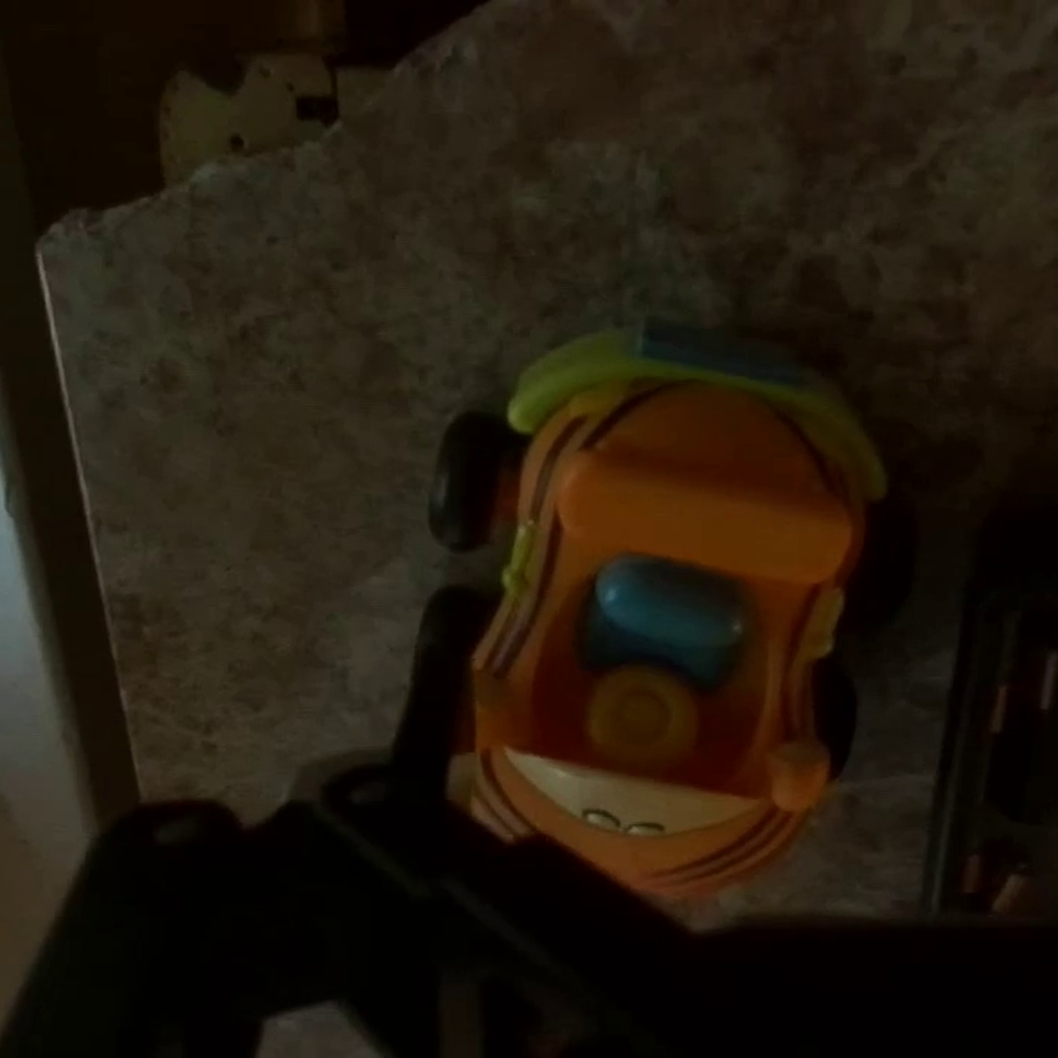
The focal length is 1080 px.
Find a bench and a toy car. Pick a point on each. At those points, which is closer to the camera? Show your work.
Bench: pixel (279, 440), depth ≈ 24.2 cm
Toy car: pixel (667, 617), depth ≈ 18.5 cm
Depths: 18.5 < 24.2
Answer: toy car
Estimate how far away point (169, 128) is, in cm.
23.3
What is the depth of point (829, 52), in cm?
19.5
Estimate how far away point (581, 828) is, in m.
0.199
